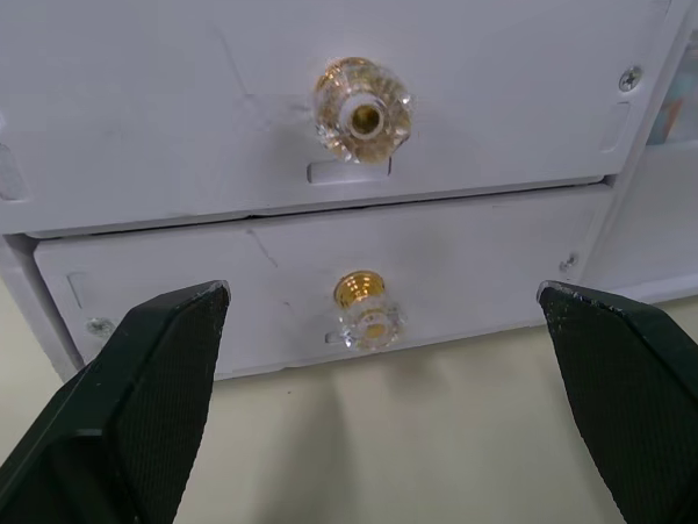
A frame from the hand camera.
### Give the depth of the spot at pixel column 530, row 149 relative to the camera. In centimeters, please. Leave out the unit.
11.4

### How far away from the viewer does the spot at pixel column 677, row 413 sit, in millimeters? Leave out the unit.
62

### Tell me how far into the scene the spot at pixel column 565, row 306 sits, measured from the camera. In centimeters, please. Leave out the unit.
9.2

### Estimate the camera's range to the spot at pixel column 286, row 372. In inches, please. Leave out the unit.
6.0

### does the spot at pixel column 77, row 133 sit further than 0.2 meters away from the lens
no

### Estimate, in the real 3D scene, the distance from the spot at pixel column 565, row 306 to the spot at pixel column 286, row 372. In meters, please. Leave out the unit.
0.093

